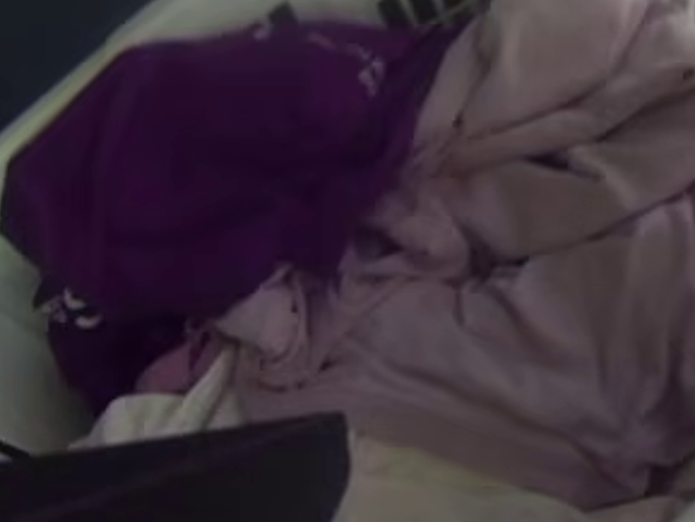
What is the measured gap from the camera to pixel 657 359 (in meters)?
0.377

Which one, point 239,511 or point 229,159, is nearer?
point 239,511

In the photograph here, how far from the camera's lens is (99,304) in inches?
18.52

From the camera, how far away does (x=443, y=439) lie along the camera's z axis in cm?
41.2

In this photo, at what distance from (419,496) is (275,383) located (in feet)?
0.355

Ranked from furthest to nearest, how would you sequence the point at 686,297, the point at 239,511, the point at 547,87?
1. the point at 547,87
2. the point at 686,297
3. the point at 239,511

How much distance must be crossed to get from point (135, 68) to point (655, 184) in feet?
0.967

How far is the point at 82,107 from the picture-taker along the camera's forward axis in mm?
465

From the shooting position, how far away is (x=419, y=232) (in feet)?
1.531

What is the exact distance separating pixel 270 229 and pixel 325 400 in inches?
3.89

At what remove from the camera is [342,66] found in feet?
1.514

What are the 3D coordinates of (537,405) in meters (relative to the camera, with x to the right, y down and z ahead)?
(0.091, 0.071, 0.396)

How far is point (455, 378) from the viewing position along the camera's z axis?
0.420m

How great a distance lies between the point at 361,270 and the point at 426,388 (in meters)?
0.080

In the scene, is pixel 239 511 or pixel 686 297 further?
pixel 686 297

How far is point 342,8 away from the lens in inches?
20.12

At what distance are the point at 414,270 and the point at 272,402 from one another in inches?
4.25

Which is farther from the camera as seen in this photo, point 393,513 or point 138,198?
point 138,198

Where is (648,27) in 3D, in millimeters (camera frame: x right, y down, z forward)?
(180, -145, 470)

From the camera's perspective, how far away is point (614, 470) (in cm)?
37.3

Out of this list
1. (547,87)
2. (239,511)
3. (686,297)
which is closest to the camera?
(239,511)

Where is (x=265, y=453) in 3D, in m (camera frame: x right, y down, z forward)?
(-0.010, 0.021, 0.092)

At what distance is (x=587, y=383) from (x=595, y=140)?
0.139 m
